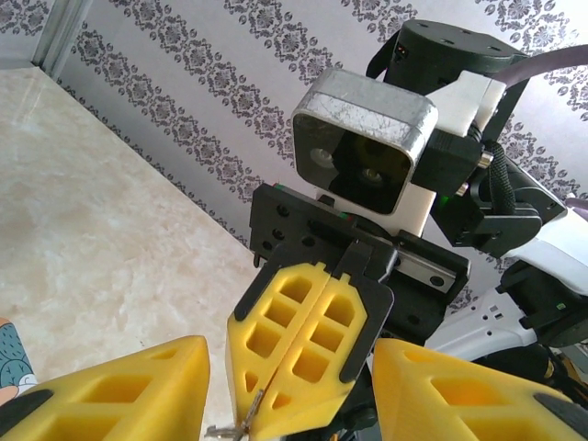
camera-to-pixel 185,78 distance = 695 mm
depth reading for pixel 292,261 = 149 mm
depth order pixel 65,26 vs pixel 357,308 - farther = Pixel 65,26
